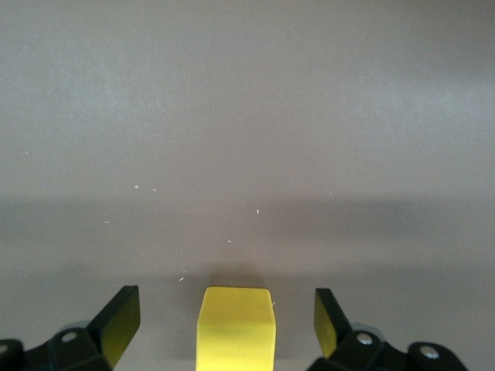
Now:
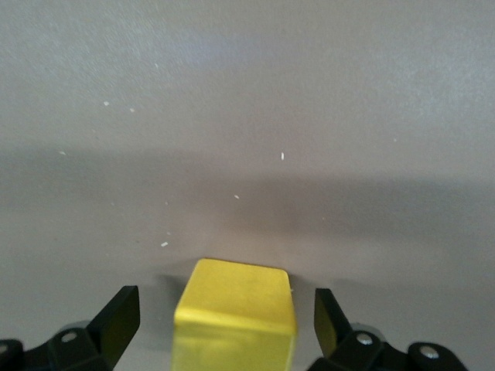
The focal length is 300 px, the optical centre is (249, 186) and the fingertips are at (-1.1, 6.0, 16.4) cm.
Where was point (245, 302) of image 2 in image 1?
[241, 312]
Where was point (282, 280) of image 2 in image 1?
[266, 297]
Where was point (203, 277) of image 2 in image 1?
[211, 298]
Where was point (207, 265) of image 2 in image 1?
[213, 290]
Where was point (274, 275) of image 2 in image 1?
[259, 293]
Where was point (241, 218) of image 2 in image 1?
[234, 255]
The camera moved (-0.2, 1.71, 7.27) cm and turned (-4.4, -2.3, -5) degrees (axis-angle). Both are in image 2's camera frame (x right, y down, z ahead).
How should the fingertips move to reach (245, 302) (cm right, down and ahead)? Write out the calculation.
In image 1: (241, 312)
Lens distortion: small
Without the rotation = (241, 312) rotated by (4.4, 2.3, 5) degrees = (243, 285)
Disparity in y = 285 − 302 = -17 px
Pixels from centre = 285 − 186 = 99 px
Depth = (focal length × move down − pixels from centre × move ahead) / disparity = (300 × 1.71 − 99 × 7.27) / (-17) = (513 − 719.73) / (-17) = -206.73 / (-17) = 12.2 cm
Right of the camera = (x − centre x) × depth / focal length = (245 − 249) × 12.2 / 300 = -0.2 cm
Down from the camera = (y − centre y) × depth / focal length = (302 − 186) × 12.2 / 300 = 4.7 cm
From the fingertips = (right, down, depth) − fingertips = (-0.2, 4.7, 12.2) − (-1.1, 6.0, 16.4) = (0.9, -1.3, -4.2) cm
If I closed now, would that point be between the fingertips? maybe
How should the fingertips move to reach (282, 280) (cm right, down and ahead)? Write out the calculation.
In image 1: (266, 297)
Lens distortion: small
Without the rotation = (266, 297) rotated by (4.4, 2.3, 5) degrees = (269, 273)
Disparity in x = 269 − 282 = -13 px
Pixels from centre = 269 − 249 = 20 px
Depth = (focal length × move right − pixels from centre × move ahead) / disparity = (300 × (-0.2) − 20 × 7.27) / (-13) = (-60 − 145.4) / (-13) = -205.4 / (-13) = 15.8 cm
Right of the camera = (x − centre x) × depth / focal length = (282 − 249) × 15.8 / 300 = 1.7 cm
Down from the camera = (y − centre y) × depth / focal length = (280 − 186) × 15.8 / 300 = 5.0 cm
From the fingertips = (right, down, depth) − fingertips = (1.7, 5.0, 15.8) − (-1.1, 6.0, 16.4) = (2.8, -1.0, -0.6) cm
If I closed now, would that point be between the fingertips? maybe
